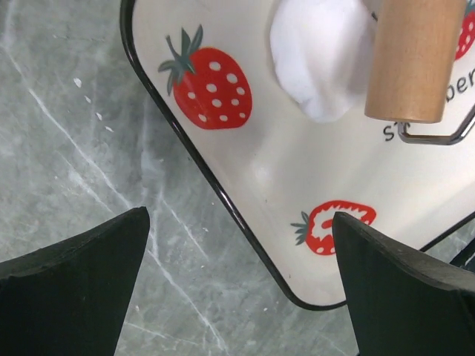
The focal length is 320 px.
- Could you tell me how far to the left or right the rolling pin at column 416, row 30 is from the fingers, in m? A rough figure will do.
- I'd say 0.08 meters to the right.
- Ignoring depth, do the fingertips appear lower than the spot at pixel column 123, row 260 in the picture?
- No.
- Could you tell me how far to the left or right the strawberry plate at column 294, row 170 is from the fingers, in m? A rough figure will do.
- I'd say 0.03 meters to the right.
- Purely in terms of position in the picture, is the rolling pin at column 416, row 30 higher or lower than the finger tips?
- The rolling pin at column 416, row 30 is higher in the picture.
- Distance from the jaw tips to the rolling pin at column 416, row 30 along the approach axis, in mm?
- Around 68 millimeters forward.
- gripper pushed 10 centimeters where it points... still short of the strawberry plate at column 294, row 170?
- no
